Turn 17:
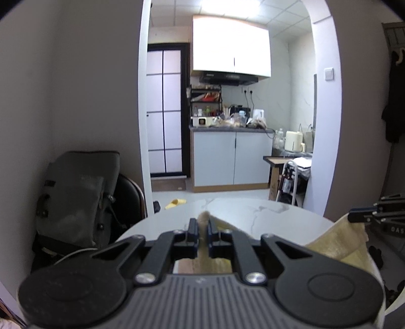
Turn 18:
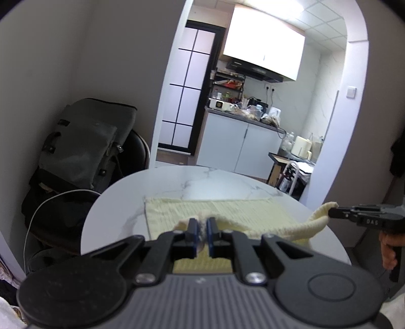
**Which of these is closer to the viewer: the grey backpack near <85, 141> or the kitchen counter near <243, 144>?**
grey backpack

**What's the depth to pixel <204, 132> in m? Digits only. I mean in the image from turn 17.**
2.04

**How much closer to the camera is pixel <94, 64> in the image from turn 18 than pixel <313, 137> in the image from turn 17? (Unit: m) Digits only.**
1.35

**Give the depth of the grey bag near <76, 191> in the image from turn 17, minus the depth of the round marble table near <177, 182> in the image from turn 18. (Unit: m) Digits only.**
0.12

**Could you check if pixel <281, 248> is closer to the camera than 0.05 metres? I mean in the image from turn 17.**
No.

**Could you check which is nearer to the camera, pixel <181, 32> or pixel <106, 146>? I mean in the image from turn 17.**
pixel <106, 146>

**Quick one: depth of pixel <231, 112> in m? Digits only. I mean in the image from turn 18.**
2.04

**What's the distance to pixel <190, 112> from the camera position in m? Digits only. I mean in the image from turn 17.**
2.34

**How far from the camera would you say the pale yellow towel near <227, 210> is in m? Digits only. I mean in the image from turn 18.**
0.40

